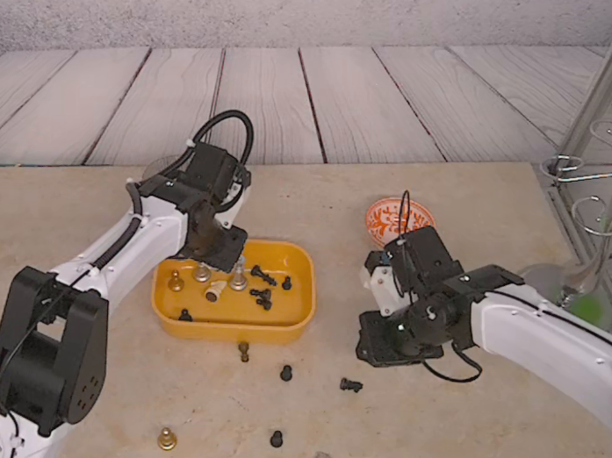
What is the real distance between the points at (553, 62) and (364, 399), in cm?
64.8
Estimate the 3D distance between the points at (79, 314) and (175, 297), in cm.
48.1
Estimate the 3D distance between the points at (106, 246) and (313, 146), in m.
0.67
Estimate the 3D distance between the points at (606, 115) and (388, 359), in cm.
67.2
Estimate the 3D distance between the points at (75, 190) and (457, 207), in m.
0.69
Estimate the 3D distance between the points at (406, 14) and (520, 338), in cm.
61.5
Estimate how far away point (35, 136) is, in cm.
121.4
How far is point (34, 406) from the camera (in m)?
0.60
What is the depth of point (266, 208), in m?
1.20
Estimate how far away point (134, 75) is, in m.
1.13
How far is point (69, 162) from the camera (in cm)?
126.6
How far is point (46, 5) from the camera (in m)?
1.03
